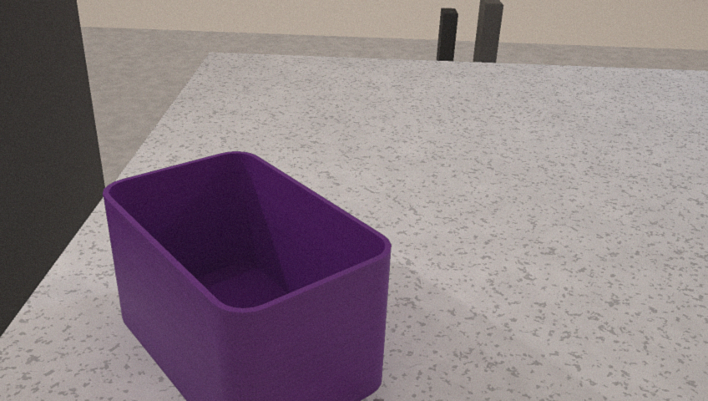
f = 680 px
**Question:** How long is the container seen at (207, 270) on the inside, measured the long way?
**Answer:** 235mm

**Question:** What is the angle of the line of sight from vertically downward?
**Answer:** 62 degrees

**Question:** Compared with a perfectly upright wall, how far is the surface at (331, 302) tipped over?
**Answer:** 0 degrees

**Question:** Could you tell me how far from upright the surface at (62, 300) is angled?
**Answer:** 90 degrees

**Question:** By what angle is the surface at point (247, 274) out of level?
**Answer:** 0 degrees

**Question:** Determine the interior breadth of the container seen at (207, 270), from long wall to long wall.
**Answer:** 146mm

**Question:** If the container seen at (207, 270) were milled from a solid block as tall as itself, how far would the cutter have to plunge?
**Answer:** 133mm

